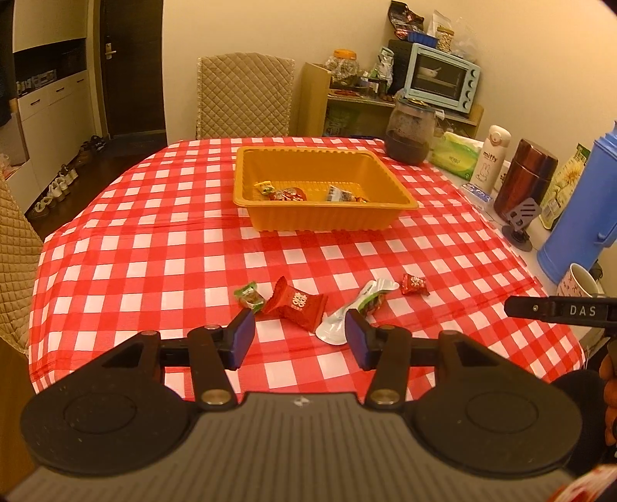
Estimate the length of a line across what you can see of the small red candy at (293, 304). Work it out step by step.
Physical span ≈ 6.1 cm
Opposite edges: (272, 294), (322, 317)
Span in the image = √((322 − 272)² + (317 − 294)²) = 55 px
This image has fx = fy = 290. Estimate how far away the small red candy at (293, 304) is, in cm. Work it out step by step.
Distance = focal length × physical span / span in the image = 290 × 6.1 / 55 = 32.2 cm
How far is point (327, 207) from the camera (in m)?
0.397
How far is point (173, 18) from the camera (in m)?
0.980
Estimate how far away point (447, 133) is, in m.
0.712
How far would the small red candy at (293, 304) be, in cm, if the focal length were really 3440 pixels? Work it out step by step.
Distance = focal length × physical span / span in the image = 3440 × 6.1 / 55 = 381.5 cm
